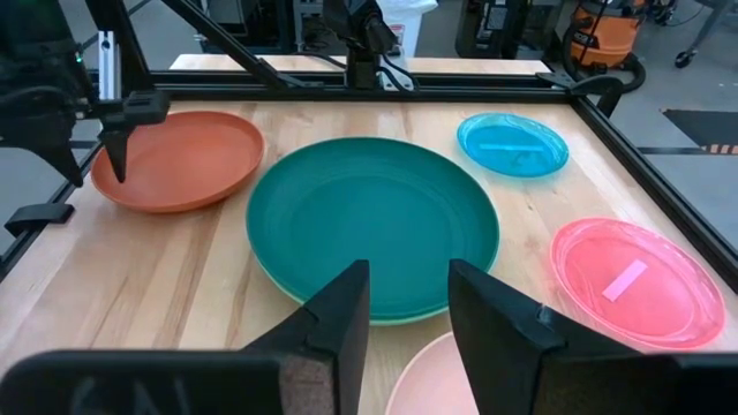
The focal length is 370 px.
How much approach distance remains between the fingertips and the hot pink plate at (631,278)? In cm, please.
22.8 cm

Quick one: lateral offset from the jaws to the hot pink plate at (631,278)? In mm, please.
right: 251 mm

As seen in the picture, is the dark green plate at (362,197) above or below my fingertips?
above

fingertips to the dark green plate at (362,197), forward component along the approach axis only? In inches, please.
12.0 in

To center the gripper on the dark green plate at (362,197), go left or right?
left

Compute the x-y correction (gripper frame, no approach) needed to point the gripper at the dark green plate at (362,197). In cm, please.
left: 2.0 cm, then down: 7.9 cm

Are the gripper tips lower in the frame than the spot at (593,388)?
no

